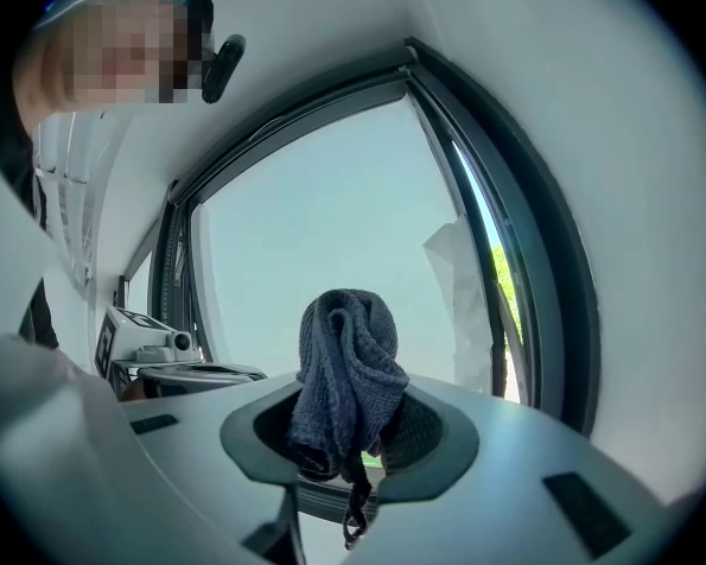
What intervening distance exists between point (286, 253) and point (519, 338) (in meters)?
0.46

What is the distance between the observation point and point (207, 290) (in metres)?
0.46

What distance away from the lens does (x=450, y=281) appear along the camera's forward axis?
10.84 inches

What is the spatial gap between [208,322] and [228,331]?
0.09 m

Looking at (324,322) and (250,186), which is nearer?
(324,322)

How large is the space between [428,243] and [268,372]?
0.48 m

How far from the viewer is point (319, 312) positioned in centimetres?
8.4

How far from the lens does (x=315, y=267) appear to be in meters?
0.38

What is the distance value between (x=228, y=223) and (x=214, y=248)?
93 mm

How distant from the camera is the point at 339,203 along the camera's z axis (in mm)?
358

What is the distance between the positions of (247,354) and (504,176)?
63.1cm

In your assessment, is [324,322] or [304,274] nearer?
[324,322]

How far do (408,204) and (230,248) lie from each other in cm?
46.9

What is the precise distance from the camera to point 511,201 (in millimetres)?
144

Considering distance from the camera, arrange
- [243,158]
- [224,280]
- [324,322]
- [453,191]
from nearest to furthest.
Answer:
1. [324,322]
2. [453,191]
3. [243,158]
4. [224,280]

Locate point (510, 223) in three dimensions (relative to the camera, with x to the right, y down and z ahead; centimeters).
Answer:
(16.8, -6.4, 14.9)

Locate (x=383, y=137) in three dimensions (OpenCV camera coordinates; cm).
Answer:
(6.6, -32.2, 33.0)

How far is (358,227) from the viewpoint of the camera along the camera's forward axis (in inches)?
13.75

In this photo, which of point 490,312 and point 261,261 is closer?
point 490,312

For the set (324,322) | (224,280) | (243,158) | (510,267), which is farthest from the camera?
(224,280)

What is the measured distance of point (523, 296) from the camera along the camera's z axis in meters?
0.15

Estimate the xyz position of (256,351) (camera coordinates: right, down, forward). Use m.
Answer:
(-0.255, 0.183, 0.426)

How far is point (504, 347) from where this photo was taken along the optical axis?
230 mm
